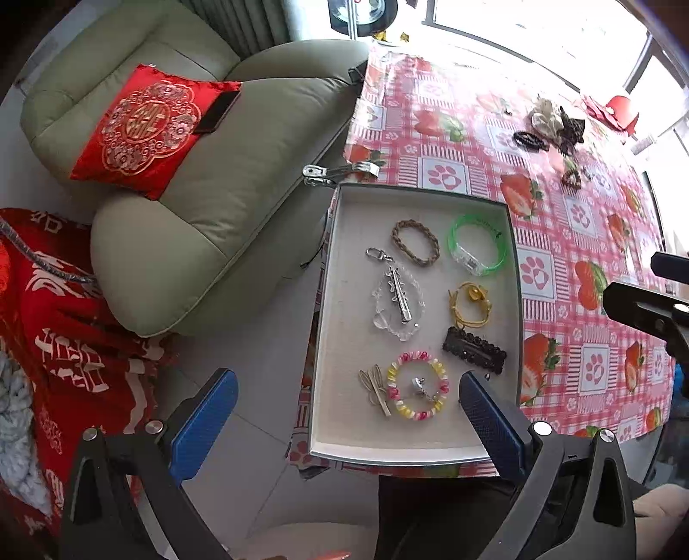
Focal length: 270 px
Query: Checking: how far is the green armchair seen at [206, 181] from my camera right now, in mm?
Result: approximately 473 mm
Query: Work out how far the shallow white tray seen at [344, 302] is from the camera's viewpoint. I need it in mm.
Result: approximately 283 mm
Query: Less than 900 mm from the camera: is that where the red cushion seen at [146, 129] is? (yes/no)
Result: yes
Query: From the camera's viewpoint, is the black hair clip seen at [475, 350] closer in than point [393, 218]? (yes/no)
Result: yes
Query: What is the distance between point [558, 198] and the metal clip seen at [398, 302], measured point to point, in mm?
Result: approximately 333 mm
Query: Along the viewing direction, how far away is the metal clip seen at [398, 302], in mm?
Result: approximately 276 mm
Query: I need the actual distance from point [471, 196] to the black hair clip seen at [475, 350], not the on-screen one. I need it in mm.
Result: approximately 179 mm
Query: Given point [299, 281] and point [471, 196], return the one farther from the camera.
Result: point [299, 281]
